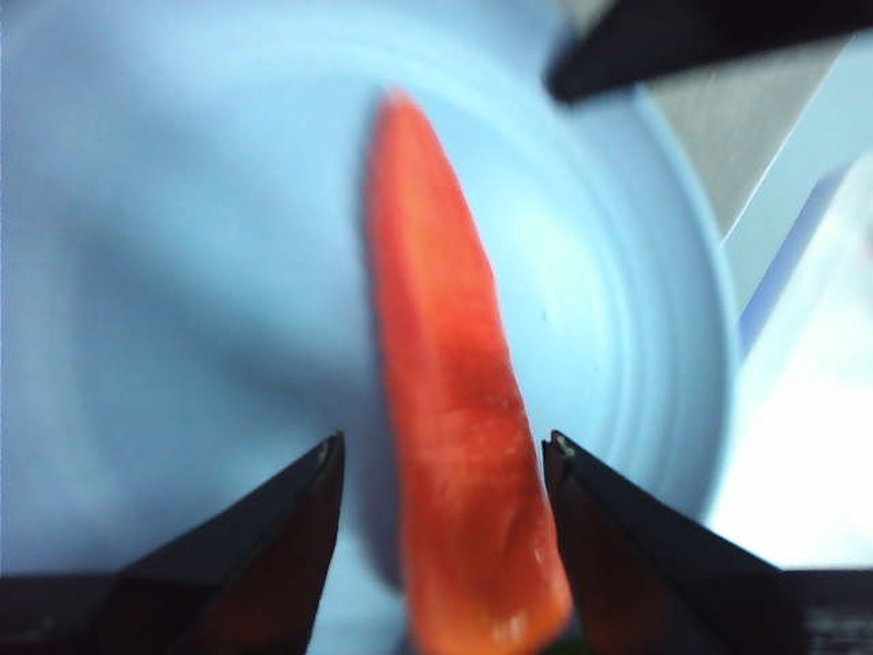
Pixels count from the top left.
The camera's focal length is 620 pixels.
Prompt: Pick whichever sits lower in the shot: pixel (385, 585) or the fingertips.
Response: pixel (385, 585)

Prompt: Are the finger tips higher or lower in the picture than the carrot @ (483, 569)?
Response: higher

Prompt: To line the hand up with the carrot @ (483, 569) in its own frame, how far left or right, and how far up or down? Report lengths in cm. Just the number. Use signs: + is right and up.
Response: [1.1, -6.3]

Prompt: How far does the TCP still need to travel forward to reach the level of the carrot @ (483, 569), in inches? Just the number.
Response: 1.4

